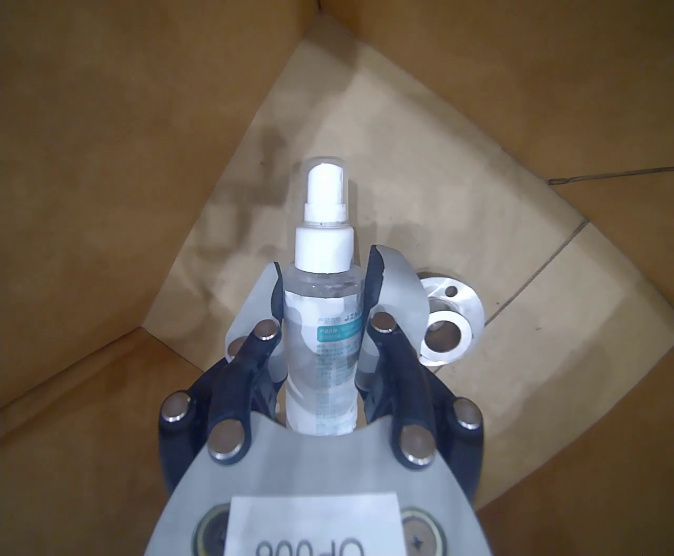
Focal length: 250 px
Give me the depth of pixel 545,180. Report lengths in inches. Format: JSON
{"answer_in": 4.6}
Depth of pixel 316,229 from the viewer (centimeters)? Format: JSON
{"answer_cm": 10.3}
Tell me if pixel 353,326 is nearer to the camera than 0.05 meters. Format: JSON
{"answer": false}
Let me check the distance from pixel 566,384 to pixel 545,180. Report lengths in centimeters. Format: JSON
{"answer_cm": 12.5}
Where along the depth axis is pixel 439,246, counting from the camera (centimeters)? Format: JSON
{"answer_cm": 13.5}
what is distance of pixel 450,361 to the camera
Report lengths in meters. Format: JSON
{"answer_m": 0.144}
